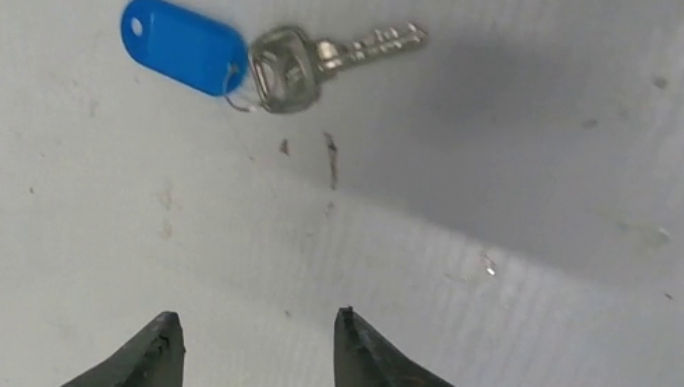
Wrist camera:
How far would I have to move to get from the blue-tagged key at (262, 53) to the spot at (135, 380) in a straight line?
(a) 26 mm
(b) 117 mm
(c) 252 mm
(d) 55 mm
(b)
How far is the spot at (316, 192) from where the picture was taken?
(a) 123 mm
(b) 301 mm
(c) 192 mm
(c)
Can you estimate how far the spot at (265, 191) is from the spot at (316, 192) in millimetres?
18 mm
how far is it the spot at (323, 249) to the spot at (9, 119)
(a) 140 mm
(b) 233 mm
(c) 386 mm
(a)
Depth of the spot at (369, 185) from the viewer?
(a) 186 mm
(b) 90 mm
(a)
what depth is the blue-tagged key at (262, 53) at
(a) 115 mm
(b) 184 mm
(b)
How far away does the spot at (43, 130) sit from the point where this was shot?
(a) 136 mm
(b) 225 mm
(b)
